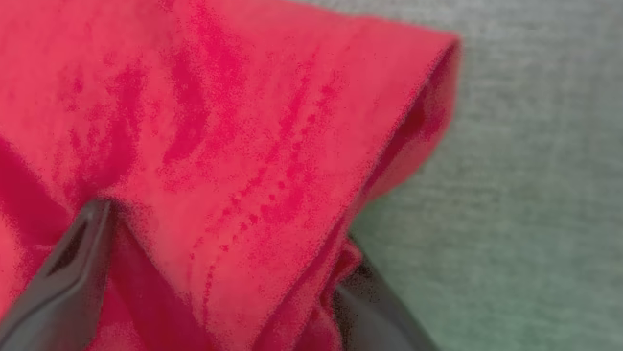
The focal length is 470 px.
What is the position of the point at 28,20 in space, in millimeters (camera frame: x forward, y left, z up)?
(91, 60, 34)

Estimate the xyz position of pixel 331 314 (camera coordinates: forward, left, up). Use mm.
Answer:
(88, -3, -25)

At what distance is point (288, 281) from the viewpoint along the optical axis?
0.270 feet

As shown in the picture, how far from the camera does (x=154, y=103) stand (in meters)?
0.090

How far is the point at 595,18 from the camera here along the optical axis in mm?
92

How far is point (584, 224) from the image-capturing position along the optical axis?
0.304ft

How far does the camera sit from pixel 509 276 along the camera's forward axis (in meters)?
0.094

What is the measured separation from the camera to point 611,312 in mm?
92

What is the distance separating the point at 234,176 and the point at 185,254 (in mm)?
18

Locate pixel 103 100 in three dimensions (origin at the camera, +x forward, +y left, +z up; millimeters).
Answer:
(90, 42, 16)

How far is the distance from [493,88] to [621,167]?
0.025m

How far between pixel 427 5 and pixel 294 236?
0.165 feet

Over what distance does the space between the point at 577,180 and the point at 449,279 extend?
27mm

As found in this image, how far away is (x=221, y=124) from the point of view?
8.9cm

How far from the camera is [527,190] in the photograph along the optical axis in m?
0.093

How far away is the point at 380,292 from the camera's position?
0.085m

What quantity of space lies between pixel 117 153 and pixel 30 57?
0.093 feet
